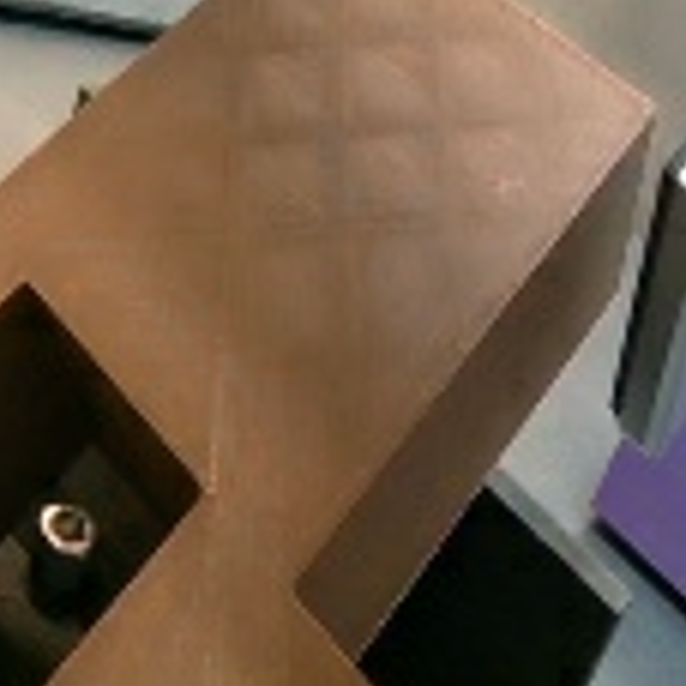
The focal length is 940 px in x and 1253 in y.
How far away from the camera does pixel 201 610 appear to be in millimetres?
100

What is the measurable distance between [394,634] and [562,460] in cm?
15.1

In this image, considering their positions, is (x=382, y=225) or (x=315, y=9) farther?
(x=315, y=9)

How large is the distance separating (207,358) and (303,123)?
1.19 inches

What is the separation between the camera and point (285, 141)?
0.126m

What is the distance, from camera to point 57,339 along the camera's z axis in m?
0.123

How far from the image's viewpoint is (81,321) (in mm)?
116

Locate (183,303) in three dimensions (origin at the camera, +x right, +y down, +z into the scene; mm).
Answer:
(-19, -4, 116)

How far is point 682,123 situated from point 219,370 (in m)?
0.477

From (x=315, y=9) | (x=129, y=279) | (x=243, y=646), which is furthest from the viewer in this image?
(x=315, y=9)

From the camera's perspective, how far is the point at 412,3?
13.9cm

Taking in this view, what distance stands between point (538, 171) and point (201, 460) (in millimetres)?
52

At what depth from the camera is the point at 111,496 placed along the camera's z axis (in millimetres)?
170

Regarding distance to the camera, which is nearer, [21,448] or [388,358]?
[388,358]

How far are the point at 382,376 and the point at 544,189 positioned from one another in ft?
0.100

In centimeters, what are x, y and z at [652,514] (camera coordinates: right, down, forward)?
(8.3, 3.5, 24.7)

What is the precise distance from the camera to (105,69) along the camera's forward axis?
35.2 cm

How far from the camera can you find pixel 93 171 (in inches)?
4.98

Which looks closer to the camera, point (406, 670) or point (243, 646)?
point (243, 646)

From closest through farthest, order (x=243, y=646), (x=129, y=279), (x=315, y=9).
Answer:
(x=243, y=646)
(x=129, y=279)
(x=315, y=9)

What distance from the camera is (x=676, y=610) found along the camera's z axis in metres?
0.247

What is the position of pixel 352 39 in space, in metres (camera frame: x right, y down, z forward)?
(0.001, -0.033, 0.136)
